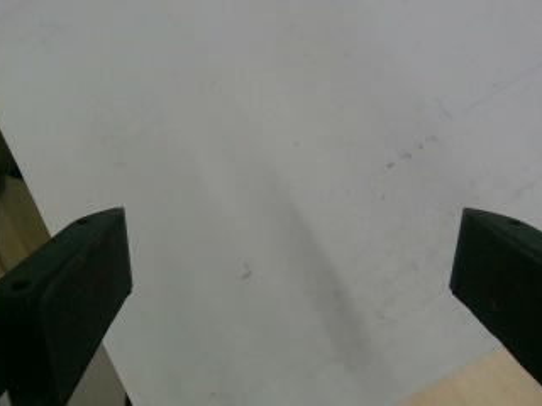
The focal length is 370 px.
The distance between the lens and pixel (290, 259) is 221 millimetres.
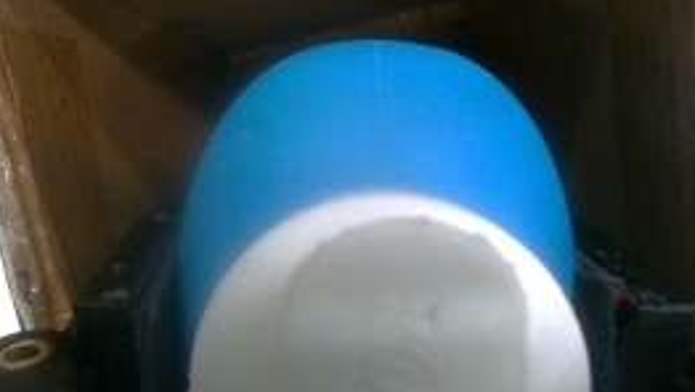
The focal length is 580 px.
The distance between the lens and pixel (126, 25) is 127 millimetres.
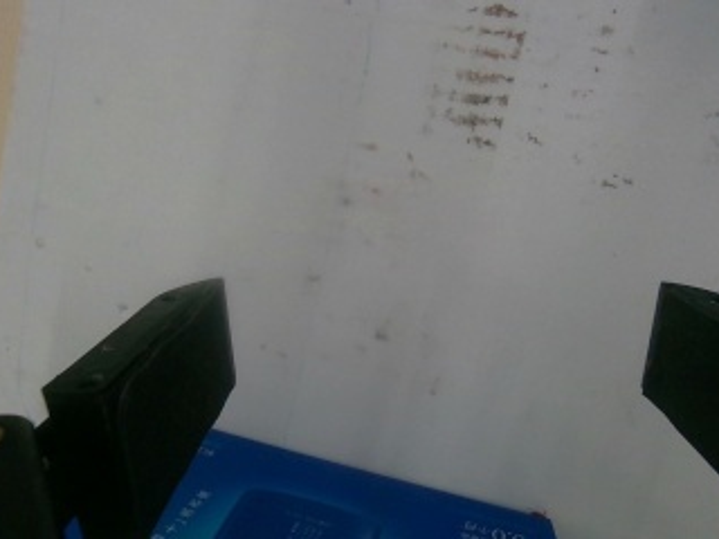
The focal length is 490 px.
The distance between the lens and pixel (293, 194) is 271 millimetres.
